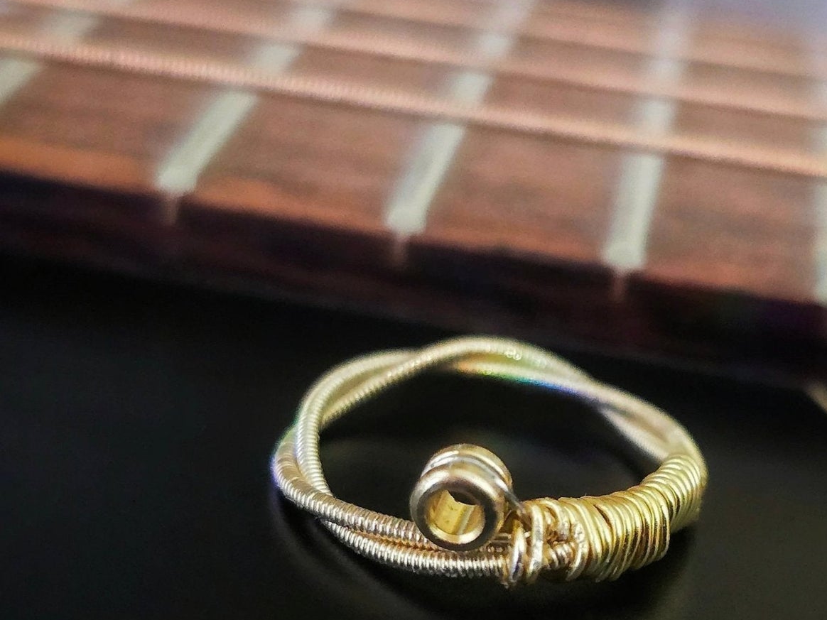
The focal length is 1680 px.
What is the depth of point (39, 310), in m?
0.097
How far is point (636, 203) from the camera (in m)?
0.103
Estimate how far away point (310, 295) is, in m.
0.100
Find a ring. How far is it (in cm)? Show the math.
Pixel: (484, 485)
Edge pixels: (277, 448), (699, 503)
Apparent size = √((699 − 277)² + (503 − 448)²) = 426 px
Physical size ≈ 2.1 cm
Distance = focal length × physical size / apparent size = 1680 × 2.1 / 426 = 8.3 cm
